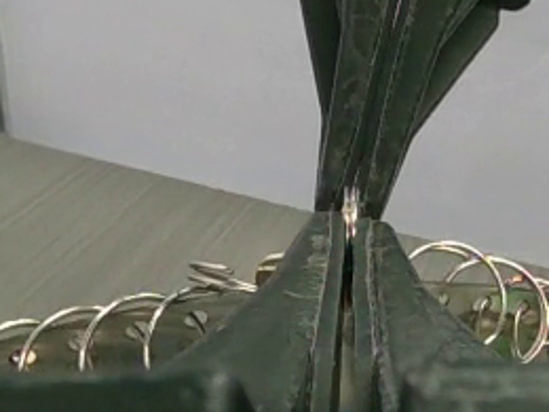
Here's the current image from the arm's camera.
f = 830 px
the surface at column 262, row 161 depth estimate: 84 cm.
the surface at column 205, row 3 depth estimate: 79 cm.
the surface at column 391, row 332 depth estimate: 9 cm.
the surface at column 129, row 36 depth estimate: 84 cm.
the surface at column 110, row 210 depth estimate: 77 cm.
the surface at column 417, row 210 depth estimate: 80 cm.
